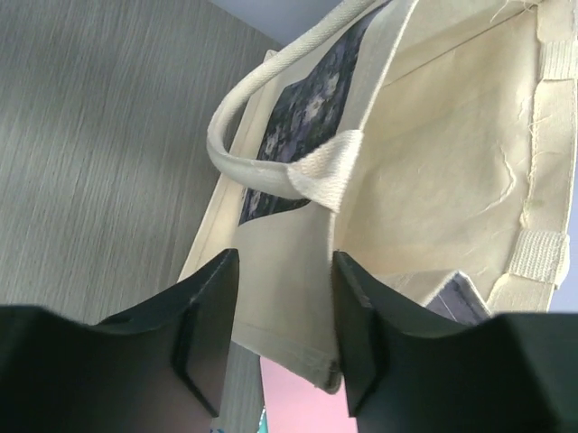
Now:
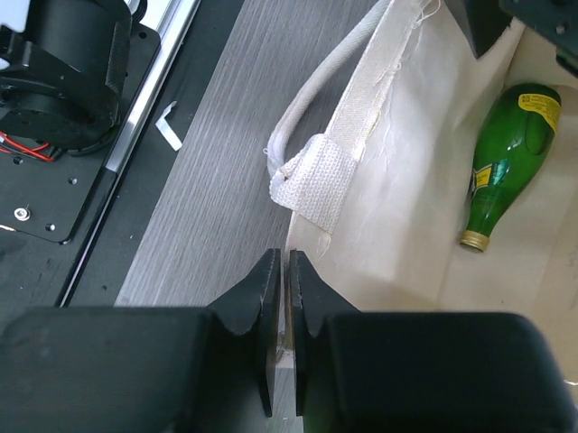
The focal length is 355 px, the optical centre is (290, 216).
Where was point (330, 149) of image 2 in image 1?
moved
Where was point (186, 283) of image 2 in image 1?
out of view
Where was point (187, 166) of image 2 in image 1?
out of view
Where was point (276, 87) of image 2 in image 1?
[18, 63]
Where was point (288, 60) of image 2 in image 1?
[30, 34]
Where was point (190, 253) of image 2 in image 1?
out of view
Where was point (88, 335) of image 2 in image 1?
on the gripper
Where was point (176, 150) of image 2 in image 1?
out of view
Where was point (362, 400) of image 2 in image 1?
on the gripper
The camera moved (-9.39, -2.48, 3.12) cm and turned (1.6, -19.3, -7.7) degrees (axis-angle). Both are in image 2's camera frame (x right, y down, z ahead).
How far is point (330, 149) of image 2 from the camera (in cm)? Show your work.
Match in image 1: it moved, so can't triangulate
Depth by eye ≈ 16.0 cm
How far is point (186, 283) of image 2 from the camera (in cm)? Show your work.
Match in image 1: out of view, so can't triangulate
Depth by eye ≈ 30.6 cm
